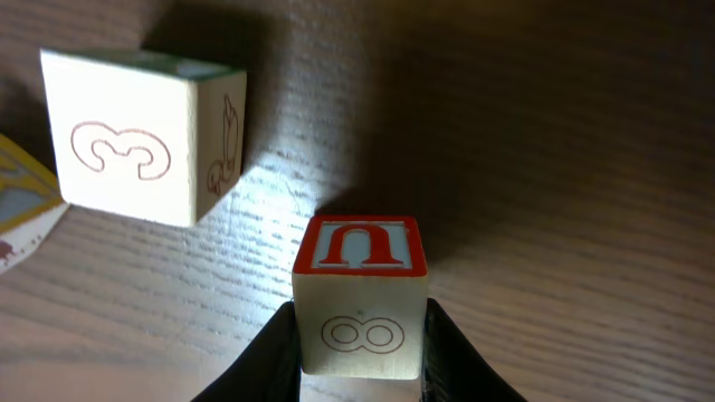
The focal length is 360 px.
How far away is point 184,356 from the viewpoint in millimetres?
132

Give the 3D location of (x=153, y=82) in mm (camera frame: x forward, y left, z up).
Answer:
(65, 36, 21)

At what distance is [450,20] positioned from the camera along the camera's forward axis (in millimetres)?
84

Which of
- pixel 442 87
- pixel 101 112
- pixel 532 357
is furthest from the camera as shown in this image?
pixel 532 357

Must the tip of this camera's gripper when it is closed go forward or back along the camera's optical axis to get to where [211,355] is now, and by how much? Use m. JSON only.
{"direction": "forward", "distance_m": 0.036}

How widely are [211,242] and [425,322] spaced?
0.069 m

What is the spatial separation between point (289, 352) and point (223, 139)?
0.050m

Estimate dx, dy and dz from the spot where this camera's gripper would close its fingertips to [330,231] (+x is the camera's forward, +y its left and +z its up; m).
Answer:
(0.001, 0.006, 0.026)

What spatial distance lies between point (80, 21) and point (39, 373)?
0.136 m

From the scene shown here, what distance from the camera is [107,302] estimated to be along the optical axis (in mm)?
125

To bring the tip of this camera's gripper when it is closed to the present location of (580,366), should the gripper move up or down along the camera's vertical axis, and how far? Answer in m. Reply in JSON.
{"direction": "down", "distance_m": 0.021}

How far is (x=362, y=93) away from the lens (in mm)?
91

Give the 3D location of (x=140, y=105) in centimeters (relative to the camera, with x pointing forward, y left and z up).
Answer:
(6.7, 4.0, 1.7)

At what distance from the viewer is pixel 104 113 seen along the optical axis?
68 mm

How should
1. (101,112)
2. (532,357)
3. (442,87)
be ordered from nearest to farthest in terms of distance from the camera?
(101,112) < (442,87) < (532,357)

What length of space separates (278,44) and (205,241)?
0.206ft

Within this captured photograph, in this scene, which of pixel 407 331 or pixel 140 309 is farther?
pixel 140 309

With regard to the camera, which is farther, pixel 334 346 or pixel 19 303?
pixel 19 303

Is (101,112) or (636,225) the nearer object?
(101,112)

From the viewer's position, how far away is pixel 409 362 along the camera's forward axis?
8.7cm

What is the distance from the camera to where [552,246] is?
0.104 meters

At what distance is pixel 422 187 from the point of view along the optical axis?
10.0 cm

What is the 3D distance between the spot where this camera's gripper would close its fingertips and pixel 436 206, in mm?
41

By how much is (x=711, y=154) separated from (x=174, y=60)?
13.3cm

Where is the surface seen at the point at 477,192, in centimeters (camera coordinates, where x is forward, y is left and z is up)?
(9.9, -3.4, 0.2)

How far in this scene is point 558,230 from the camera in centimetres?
10.2
